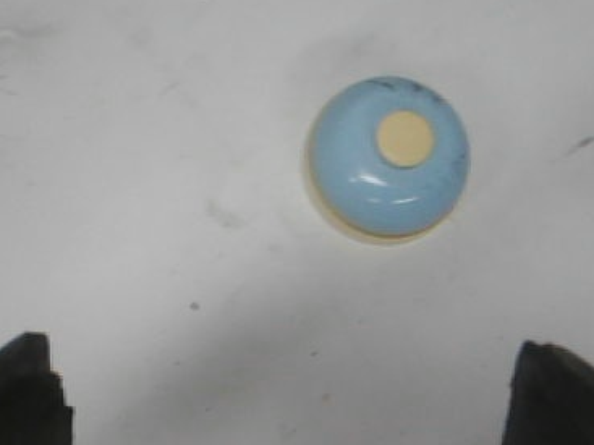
distance from camera to the spot at pixel column 214, row 25? Reply in plain English.
That's 31.2 cm.
Say the depth of the spot at pixel column 230, row 246. Reply in plain English.
It's about 30.0 cm away.
how far away is the spot at pixel column 525, row 314 from the camera in this shot
Reply in plain English.
30.3 cm or so.
Using depth, how far is the spot at pixel column 463, row 185 from the spot at pixel column 230, row 246? Reply in plain English.
They're about 8.9 cm apart.
What's the camera depth reading for the spot at pixel column 586, row 416? Reply in plain English.
Estimated at 9.5 cm.
From the camera's point of view, is the spot at pixel column 463, row 185 more than 50 cm away?
No
Say how far the spot at pixel column 309, row 107 is from the spot at pixel column 525, row 314. Reply in plain English.
It comes to 11.5 cm.
